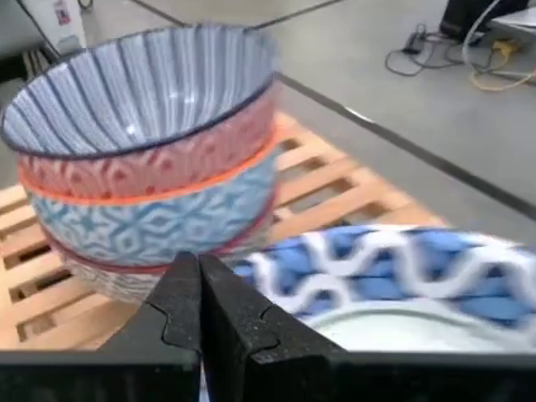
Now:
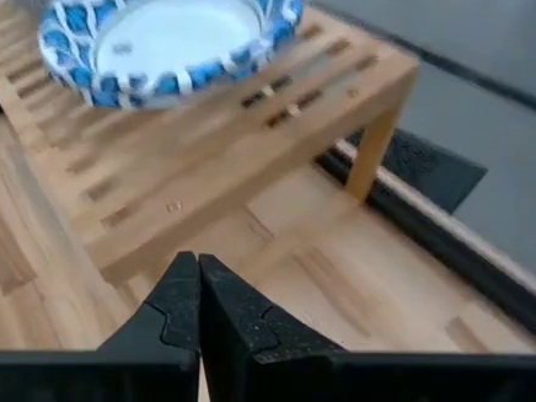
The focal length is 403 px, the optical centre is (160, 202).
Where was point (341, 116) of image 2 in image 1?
out of view
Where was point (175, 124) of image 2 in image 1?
out of view
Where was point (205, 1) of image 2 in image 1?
hidden
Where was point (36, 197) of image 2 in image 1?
out of view
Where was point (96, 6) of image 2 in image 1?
hidden
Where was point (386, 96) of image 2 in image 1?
out of view
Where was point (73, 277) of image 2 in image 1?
out of view
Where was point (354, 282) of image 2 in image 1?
out of view
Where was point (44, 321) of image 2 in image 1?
out of view
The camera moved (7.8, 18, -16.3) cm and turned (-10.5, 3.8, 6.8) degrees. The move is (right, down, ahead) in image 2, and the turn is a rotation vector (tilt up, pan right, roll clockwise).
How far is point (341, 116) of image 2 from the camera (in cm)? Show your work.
Match in image 1: out of view, so can't triangulate
Estimated depth ≈ 26.0 cm
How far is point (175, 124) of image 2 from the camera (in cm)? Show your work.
Match in image 1: out of view, so can't triangulate
Estimated depth ≈ 28.1 cm
